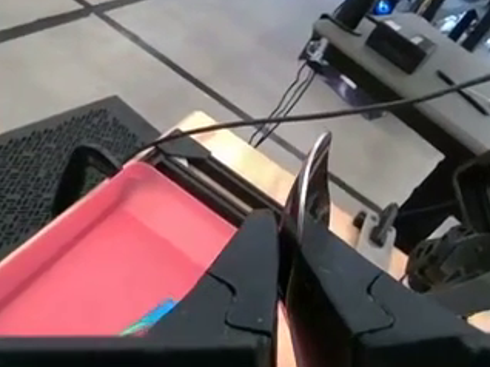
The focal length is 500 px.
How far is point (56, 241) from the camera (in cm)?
45.5
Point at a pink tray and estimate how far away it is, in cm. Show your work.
Position in the image: (120, 256)
Edges: (55, 221), (133, 322)
Size in pixels = √((133 − 55)² + (322 − 221)²) = 128 px
Real size ≈ 12.2 cm
Distance = focal length × real size ÷ size in pixels = 500 × 12.2 ÷ 128 = 47.7 cm
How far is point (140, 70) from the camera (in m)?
2.451
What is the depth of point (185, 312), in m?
0.064
